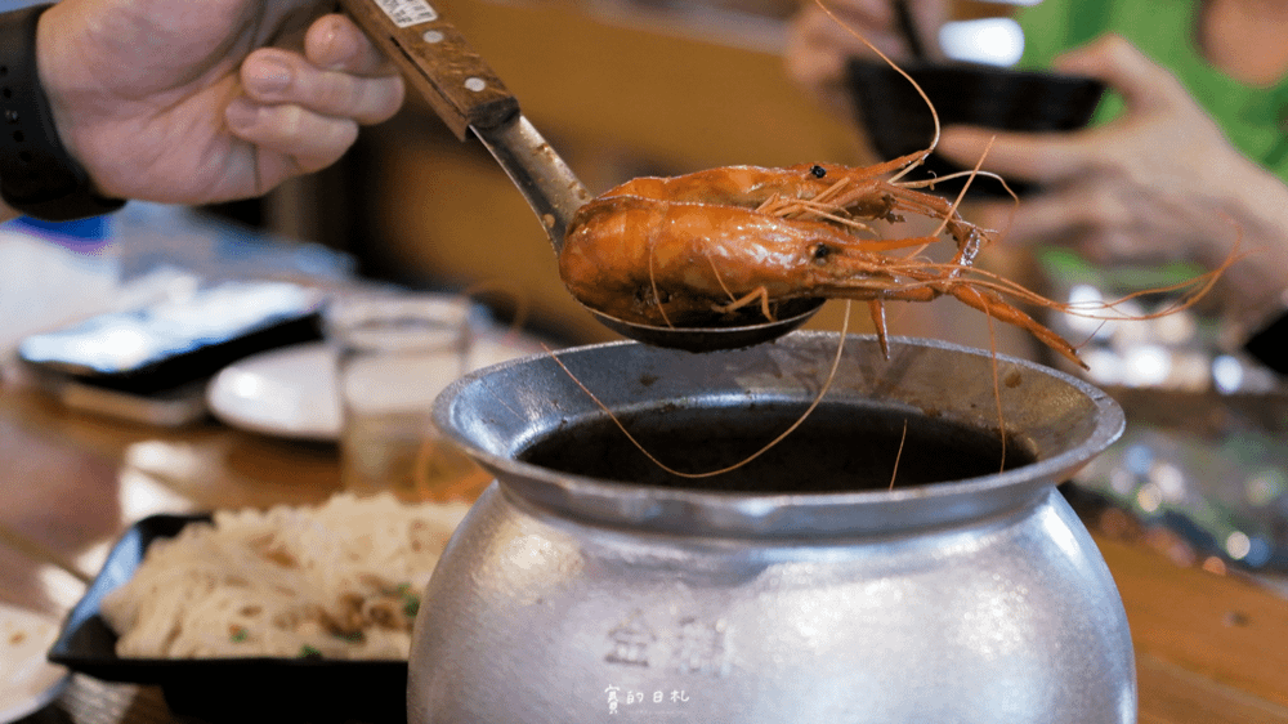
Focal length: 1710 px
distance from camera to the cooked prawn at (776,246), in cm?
49.0
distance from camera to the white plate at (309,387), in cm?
81.3
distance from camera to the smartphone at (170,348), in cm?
83.9
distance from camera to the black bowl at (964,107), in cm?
72.7
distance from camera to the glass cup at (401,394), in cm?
73.4
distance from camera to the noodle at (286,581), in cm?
59.0
